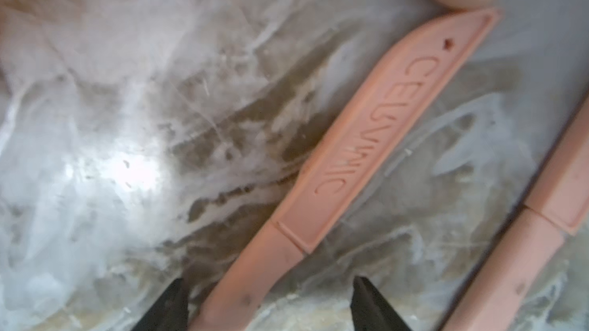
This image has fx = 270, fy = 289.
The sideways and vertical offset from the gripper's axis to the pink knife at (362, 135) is 1 inch to the right and 2 inches up.
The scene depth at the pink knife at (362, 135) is 3 inches.
